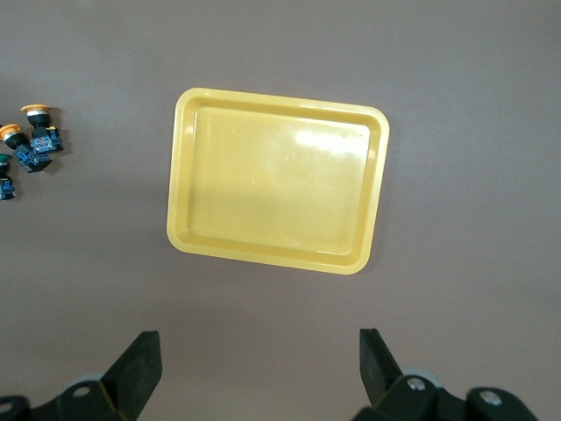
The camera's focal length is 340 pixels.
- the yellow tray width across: 32.9 cm
